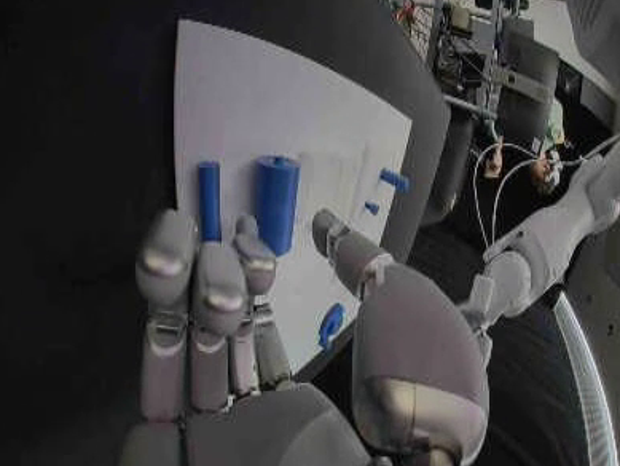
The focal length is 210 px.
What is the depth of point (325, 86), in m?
0.165
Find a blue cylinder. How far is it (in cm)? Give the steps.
Location: (278, 176)
Endpoints: (257, 205), (294, 205)
Span in the image = 294 − 257 = 37 px
Real span ≈ 2.7 cm
Depth = focal length × real span ÷ span in the image = 210 × 2.7 ÷ 37 = 15.3 cm
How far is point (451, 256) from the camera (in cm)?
203.8
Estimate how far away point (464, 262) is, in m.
2.037
